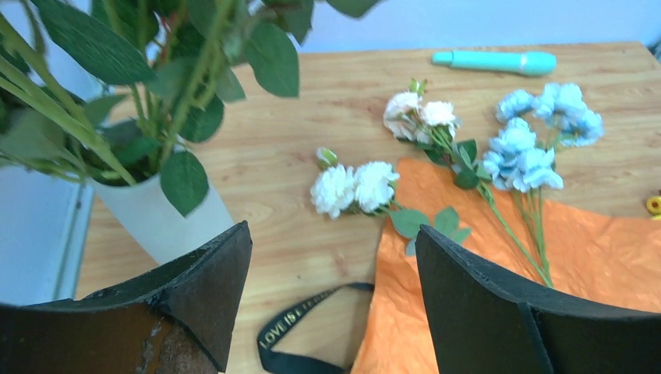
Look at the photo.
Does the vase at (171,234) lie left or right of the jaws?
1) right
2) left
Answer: 2
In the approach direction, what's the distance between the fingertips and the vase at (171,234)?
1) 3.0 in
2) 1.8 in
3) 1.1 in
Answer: 1
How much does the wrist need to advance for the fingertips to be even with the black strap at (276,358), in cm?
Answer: 0.9 cm
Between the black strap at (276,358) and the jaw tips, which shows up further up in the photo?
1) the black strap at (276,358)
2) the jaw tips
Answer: 2
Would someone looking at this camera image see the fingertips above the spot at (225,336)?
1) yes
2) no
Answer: 1
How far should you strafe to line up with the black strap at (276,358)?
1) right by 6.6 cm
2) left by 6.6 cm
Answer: 2
